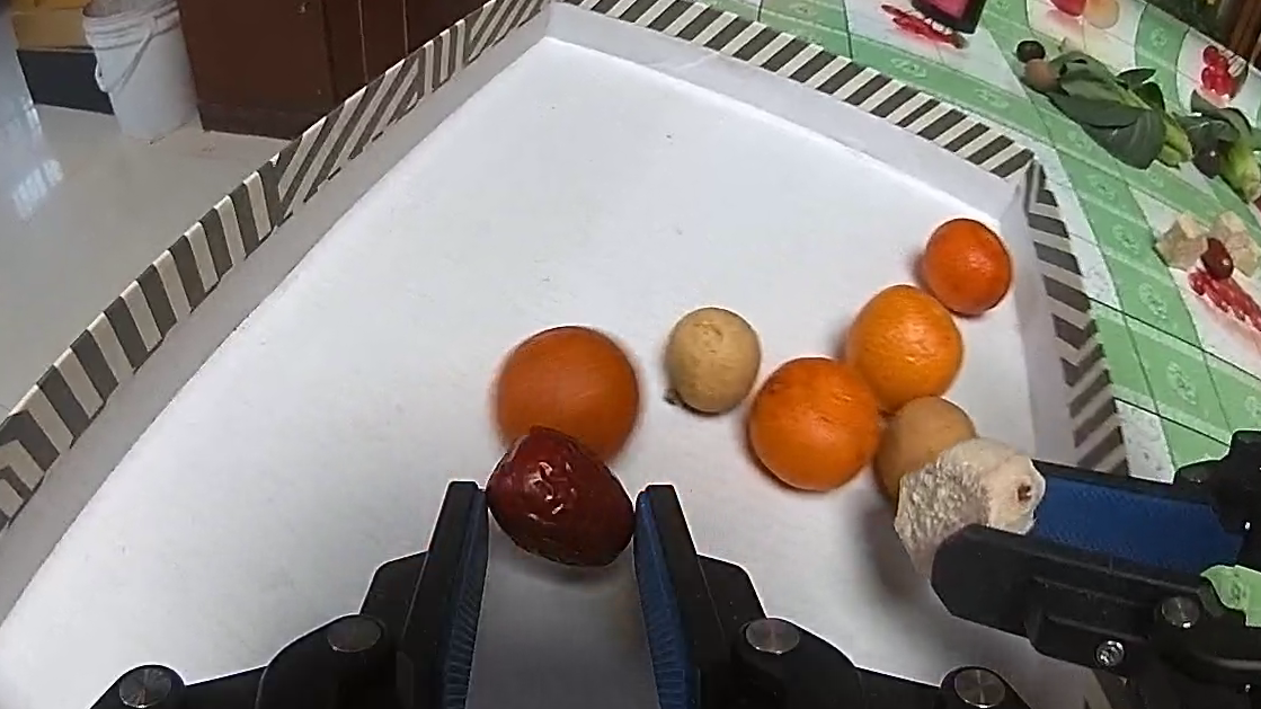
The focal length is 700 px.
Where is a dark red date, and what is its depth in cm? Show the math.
Position in the image: (556, 498)
Opposite edges: (505, 454), (617, 555)
Apparent span = sqrt((617 - 505)^2 + (555 - 454)^2) = 151 px
Physical span ≈ 2.7 cm
Depth = focal length * physical span / apparent span = 700 * 2.7 / 151 = 12.5 cm
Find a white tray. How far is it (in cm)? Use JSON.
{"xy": [600, 173], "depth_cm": 22.6}
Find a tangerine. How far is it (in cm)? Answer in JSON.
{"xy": [813, 422], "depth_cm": 14.2}
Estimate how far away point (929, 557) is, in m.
0.115
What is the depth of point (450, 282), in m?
0.184
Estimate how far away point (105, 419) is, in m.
0.123
